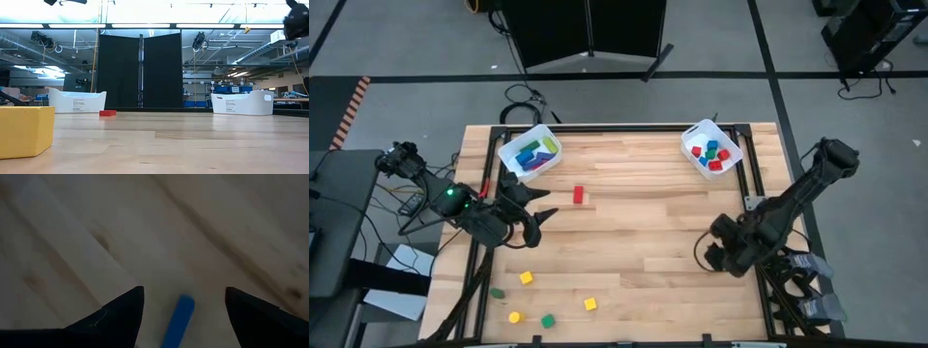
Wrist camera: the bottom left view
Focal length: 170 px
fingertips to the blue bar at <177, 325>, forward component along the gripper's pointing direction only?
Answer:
4.4 cm
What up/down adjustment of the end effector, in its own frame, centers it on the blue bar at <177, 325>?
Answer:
6.4 cm down
